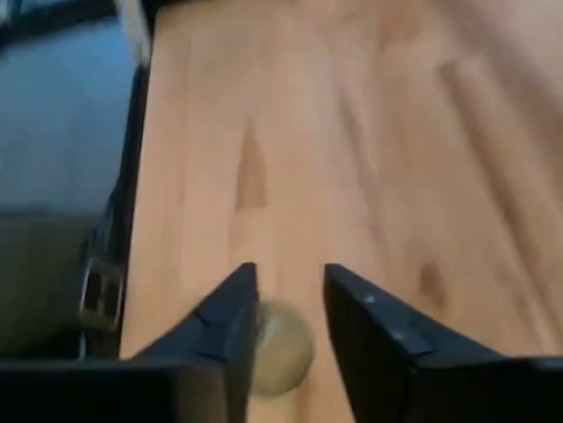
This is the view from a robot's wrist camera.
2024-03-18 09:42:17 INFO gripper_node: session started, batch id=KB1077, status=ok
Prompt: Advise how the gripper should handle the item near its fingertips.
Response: Center the rounded item between the fingers and close gently so it doesn't roll or slip away.

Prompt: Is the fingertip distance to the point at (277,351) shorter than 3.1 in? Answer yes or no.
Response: no

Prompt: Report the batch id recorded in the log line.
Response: KB1077

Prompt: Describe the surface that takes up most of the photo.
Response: It is a light brown wooden surface with visible grain and some darker patches.

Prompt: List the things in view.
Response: Dark gripper fingers, a round yellowish object, a wooden surface

